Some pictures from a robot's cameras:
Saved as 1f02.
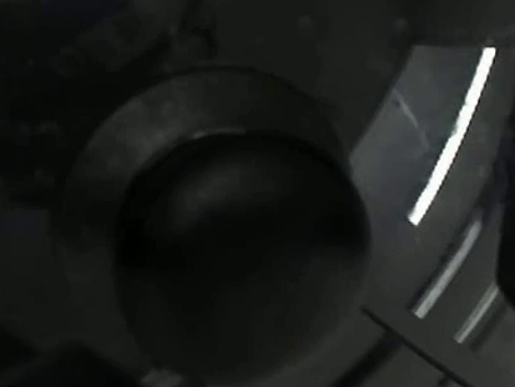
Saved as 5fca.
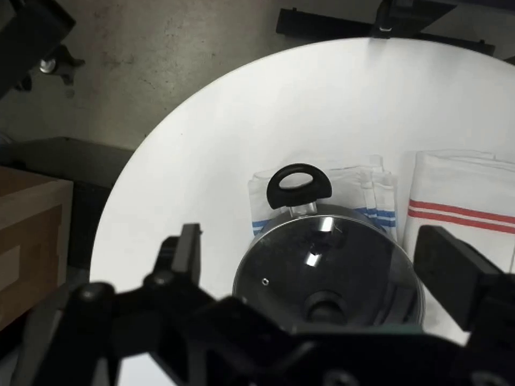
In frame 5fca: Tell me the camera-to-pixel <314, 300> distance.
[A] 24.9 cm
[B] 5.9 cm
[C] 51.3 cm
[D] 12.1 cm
C
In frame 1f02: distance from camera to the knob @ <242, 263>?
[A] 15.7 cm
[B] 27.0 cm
A
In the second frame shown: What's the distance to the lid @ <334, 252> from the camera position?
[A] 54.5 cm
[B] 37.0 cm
A
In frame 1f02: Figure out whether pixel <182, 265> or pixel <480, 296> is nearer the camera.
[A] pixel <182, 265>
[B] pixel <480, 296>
A
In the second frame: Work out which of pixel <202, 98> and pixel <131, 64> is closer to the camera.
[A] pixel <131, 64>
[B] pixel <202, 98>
B
